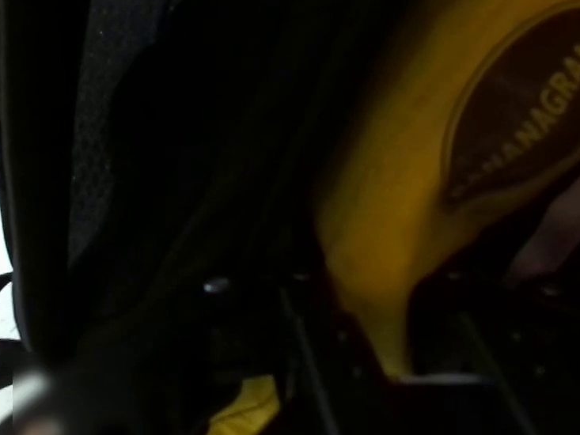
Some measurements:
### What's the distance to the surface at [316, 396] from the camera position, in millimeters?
roughly 85 mm

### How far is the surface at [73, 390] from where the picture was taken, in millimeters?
roughly 88 mm

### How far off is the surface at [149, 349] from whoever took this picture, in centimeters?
roughly 9.9 cm

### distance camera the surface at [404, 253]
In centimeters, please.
roughly 14.3 cm

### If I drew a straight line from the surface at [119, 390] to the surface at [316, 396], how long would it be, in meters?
roughly 0.031 m

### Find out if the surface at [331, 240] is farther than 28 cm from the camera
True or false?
false

